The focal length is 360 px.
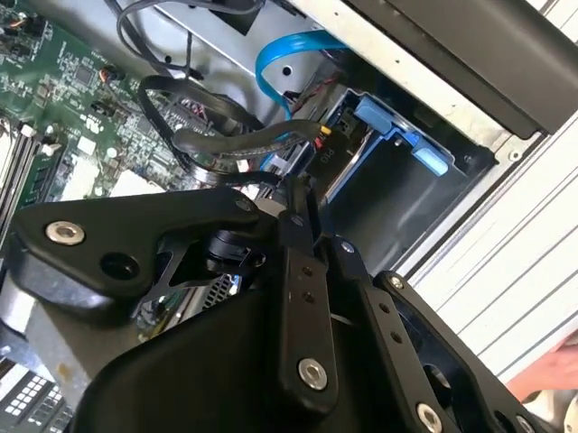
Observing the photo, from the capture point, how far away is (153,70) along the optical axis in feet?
0.939

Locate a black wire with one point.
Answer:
[237, 142]

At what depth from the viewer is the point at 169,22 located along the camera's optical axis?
275 millimetres

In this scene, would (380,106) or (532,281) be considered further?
(532,281)

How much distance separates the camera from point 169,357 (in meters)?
0.064

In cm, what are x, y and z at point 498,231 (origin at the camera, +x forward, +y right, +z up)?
(33.3, 19.7, -1.5)

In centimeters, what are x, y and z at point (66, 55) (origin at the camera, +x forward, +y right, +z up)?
(28.0, -17.5, 12.6)

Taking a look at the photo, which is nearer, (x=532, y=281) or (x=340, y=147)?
(x=340, y=147)

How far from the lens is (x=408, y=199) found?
20.6 centimetres

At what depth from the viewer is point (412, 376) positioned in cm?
7.3

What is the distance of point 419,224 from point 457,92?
0.224ft

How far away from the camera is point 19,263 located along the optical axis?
0.066 m

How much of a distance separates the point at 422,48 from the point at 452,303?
0.305m

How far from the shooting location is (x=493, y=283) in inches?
13.93

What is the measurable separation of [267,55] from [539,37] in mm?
102

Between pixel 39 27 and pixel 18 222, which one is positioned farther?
pixel 39 27

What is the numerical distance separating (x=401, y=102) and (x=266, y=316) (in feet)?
0.371

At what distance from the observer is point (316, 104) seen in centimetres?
19.1
